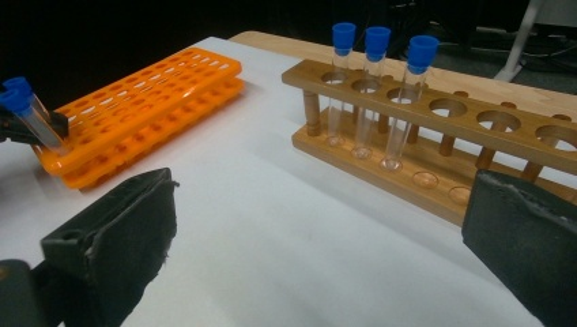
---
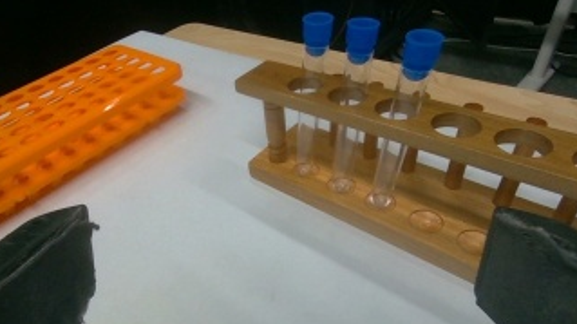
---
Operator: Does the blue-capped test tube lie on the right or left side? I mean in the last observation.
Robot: Right.
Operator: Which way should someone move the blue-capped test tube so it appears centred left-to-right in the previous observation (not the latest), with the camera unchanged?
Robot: Left.
